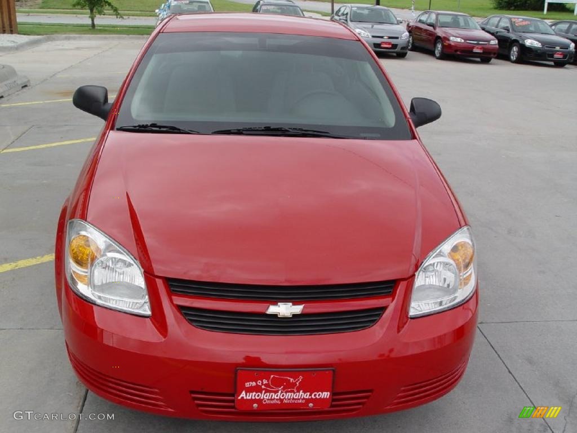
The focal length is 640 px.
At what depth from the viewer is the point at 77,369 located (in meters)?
2.50

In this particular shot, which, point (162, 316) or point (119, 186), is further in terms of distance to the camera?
point (119, 186)

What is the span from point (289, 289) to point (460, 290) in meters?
0.73

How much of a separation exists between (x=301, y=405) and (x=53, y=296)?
2120 millimetres

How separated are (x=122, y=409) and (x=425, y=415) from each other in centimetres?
136

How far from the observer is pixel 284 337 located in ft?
7.48

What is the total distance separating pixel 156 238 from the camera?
2.43 meters

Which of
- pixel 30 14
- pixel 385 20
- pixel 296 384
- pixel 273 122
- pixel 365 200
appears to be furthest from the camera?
pixel 30 14

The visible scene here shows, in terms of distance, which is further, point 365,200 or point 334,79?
point 334,79

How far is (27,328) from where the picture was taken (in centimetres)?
346

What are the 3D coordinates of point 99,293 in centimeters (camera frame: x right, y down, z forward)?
(-72, 29, 240)

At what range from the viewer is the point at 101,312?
236cm

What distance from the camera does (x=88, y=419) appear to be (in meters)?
2.74

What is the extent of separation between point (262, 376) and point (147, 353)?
42cm

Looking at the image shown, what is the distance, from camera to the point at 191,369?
224 cm

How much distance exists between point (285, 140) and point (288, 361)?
4.42 feet

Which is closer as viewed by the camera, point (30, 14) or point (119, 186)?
point (119, 186)

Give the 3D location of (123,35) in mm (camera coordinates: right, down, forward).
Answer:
(-5637, -6175, 21656)

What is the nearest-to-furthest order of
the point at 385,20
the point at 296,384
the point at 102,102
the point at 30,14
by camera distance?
the point at 296,384
the point at 102,102
the point at 385,20
the point at 30,14

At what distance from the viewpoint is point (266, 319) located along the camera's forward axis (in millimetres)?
2303

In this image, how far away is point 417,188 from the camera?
292 cm

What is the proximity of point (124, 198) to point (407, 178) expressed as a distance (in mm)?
1295

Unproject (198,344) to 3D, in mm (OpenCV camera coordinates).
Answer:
(-317, 452, 2242)
